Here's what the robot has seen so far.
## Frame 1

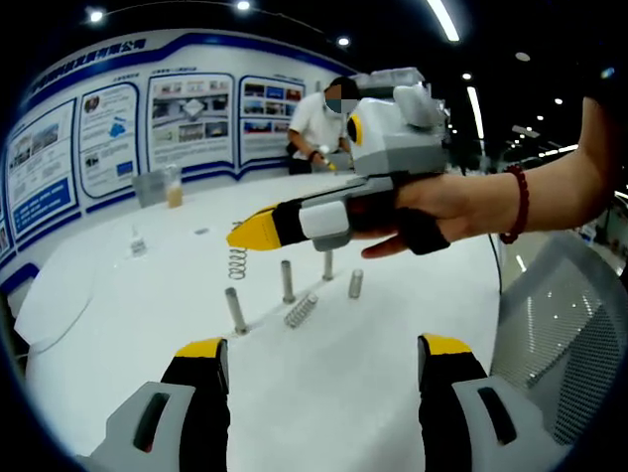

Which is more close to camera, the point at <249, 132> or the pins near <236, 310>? the pins near <236, 310>
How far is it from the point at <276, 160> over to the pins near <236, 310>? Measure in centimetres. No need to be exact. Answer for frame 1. 256 centimeters
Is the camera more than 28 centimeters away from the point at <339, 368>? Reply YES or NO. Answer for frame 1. NO
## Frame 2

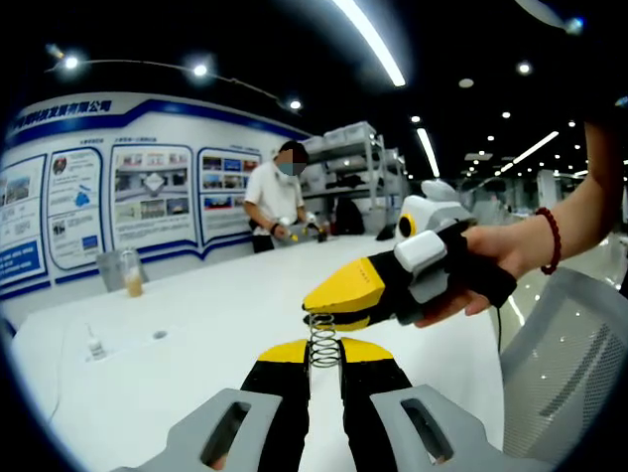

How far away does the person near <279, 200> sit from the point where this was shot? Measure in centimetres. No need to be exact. 159 centimeters
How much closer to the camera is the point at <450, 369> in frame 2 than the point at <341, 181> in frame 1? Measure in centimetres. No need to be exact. 96 centimeters
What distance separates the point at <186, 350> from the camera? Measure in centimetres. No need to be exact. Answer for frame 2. 30 centimeters
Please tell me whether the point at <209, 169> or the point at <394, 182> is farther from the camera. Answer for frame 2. the point at <394, 182>
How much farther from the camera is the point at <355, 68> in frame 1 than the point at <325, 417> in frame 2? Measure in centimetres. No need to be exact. 264 centimeters
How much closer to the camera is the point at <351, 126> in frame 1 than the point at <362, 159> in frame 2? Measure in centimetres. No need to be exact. 345 centimeters
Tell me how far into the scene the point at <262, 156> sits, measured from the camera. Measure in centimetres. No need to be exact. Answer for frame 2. 274 centimeters
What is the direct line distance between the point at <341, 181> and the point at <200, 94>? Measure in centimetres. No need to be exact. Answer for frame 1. 175 centimeters
